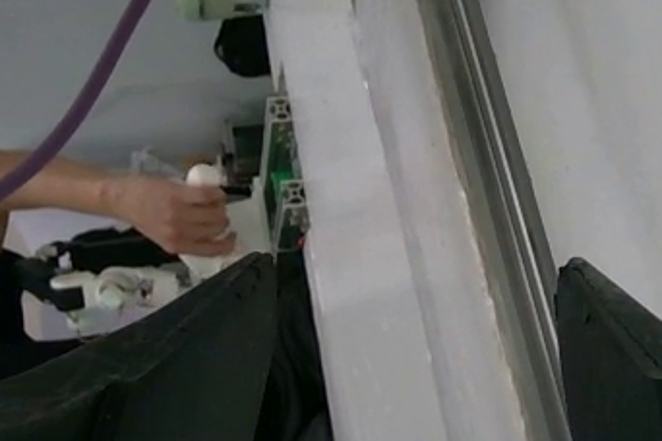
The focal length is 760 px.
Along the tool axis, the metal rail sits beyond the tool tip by 12 cm.
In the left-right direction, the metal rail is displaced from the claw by 4 cm to the right.
